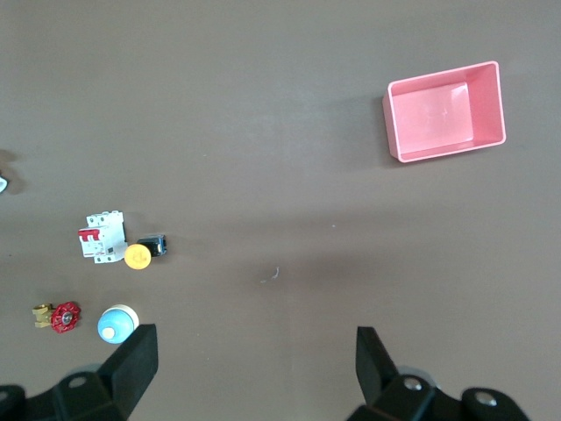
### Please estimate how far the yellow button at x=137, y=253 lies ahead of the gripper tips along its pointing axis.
33.3 centimetres.

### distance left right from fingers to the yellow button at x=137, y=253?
20.0 centimetres left.

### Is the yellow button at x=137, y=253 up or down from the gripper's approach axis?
Down.

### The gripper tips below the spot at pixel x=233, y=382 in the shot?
No.

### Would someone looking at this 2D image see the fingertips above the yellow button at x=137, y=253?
No.

